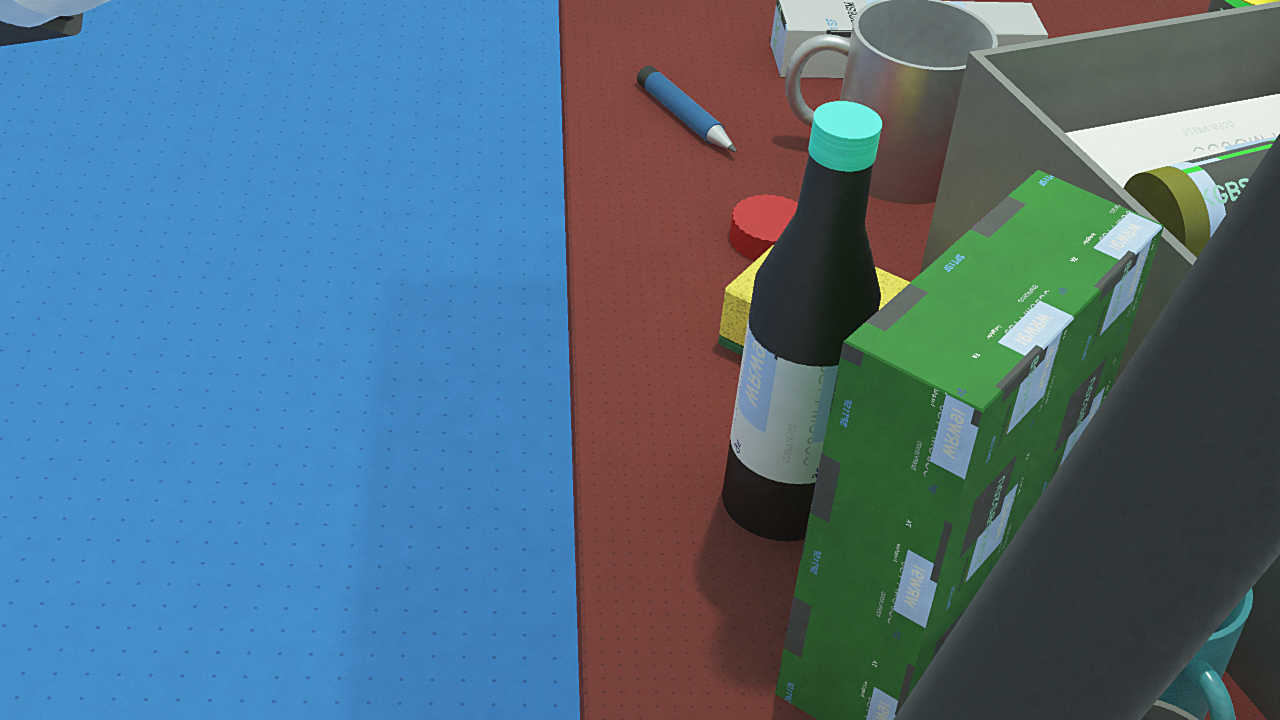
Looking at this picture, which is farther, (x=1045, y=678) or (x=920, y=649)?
(x=920, y=649)

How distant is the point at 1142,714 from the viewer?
19.47 inches

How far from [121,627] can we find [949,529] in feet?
4.809

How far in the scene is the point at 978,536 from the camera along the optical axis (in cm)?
78.3

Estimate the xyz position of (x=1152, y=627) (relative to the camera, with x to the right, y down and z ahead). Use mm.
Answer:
(125, 65, 454)

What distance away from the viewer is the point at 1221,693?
2.553 feet

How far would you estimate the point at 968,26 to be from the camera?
1.181 metres

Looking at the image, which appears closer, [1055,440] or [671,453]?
[1055,440]

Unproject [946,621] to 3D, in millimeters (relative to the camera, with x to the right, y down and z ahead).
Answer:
(132, 113, 804)

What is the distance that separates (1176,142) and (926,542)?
0.374 m

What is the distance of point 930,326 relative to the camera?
738 millimetres

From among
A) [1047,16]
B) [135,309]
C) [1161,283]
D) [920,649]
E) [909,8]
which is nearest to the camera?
[920,649]

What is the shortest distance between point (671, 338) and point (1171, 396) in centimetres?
64.9

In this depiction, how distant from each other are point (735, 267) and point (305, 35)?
6.669ft

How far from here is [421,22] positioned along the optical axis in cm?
306.2

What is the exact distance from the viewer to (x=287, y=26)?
3.018 meters

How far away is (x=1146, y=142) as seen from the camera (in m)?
1.015
